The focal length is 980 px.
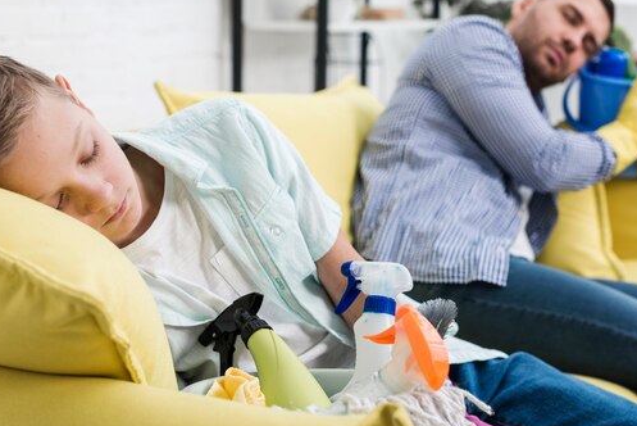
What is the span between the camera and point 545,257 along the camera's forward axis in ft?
7.16

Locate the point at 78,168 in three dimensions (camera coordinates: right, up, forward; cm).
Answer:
(-27, 5, 111)

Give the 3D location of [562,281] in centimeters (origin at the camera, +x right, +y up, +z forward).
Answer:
(43, -12, 174)

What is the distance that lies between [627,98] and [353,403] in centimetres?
154

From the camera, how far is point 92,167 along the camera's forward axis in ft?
3.72

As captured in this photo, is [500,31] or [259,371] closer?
[259,371]

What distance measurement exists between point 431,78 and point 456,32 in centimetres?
11

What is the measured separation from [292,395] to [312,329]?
32 cm

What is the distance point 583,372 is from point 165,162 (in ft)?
2.81

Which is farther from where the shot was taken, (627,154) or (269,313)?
(627,154)

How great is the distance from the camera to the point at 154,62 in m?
2.76

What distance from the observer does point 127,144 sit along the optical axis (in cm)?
131

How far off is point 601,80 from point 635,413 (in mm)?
1170

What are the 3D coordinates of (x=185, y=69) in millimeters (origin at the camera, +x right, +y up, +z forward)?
(-399, 428, 2951)

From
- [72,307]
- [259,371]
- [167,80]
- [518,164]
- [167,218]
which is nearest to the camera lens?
[72,307]

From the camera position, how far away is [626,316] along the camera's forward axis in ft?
5.54

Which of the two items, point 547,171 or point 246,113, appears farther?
point 547,171

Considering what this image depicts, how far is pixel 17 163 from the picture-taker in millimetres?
1059

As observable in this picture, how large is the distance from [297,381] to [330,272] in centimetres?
33

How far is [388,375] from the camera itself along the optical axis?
921 millimetres

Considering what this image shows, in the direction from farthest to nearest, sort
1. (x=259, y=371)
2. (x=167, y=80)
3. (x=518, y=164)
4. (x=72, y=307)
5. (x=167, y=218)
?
(x=167, y=80), (x=518, y=164), (x=167, y=218), (x=259, y=371), (x=72, y=307)

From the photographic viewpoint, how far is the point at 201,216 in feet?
4.25

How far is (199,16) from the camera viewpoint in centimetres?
300
